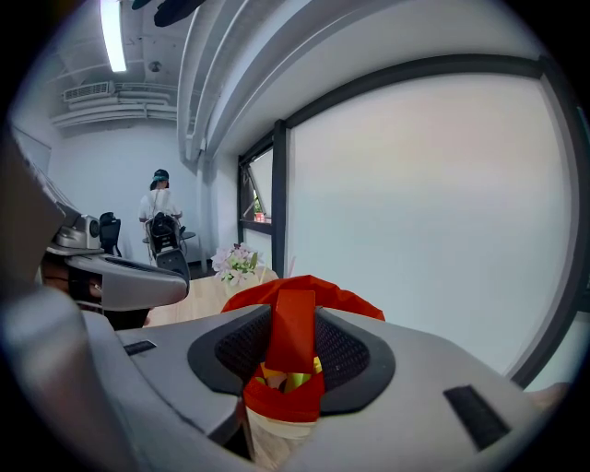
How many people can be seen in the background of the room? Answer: One person
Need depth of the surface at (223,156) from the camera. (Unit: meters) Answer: 1.465 m
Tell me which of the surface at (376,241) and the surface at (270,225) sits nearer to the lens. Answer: the surface at (376,241)
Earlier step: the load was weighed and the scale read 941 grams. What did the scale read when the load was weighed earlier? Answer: The scale read 941 grams.
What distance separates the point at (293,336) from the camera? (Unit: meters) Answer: 0.089 m
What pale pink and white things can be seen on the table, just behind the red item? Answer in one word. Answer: Flowers
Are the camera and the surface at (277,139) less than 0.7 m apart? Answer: no
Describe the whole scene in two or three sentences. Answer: A grey and black gripper is in front of a bright red item on a light wooden table, with pale flowers behind it. A large frosted window panel with a dark frame fills the right side. In the background of the white room, someone in a white top and a dark cap is near a black chair, under exposed ceiling pipes and a bright light.
